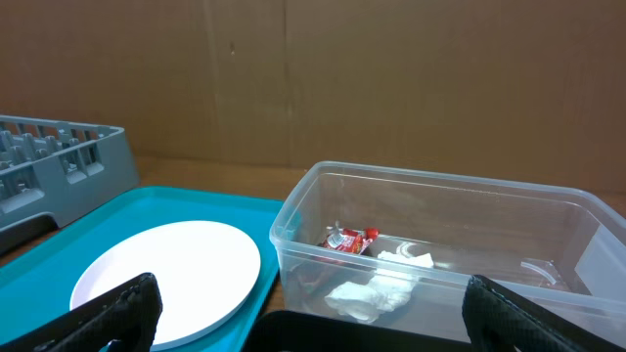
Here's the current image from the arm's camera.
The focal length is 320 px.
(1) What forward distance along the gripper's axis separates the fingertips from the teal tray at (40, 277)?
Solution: Approximately 0.20 m.
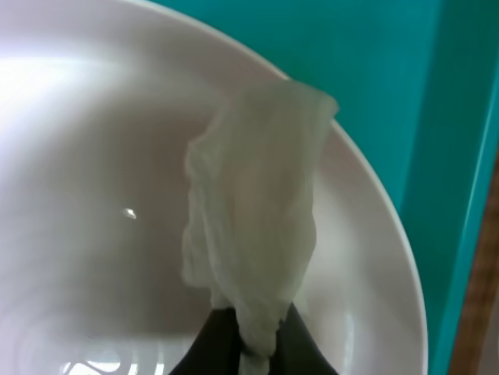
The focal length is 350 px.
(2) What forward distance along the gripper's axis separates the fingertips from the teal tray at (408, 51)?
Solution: Approximately 0.03 m.
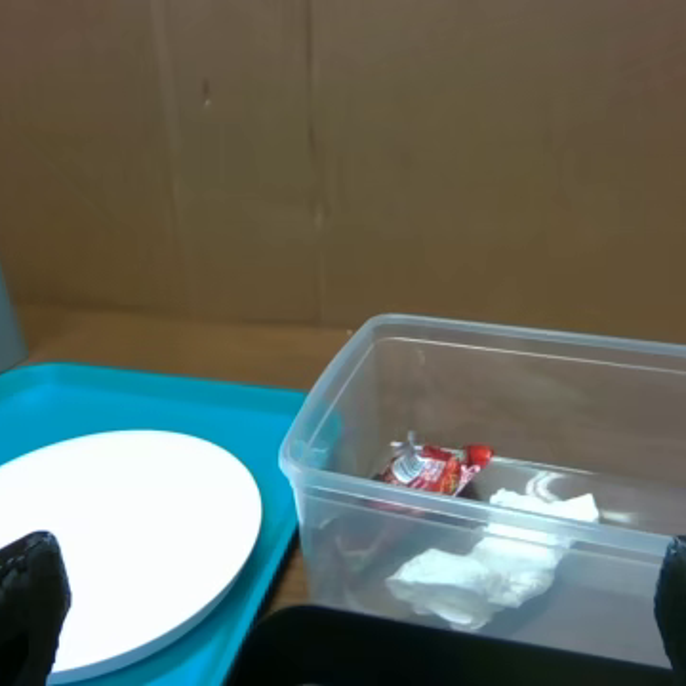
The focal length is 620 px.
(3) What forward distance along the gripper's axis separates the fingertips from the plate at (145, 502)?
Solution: Approximately 0.23 m.
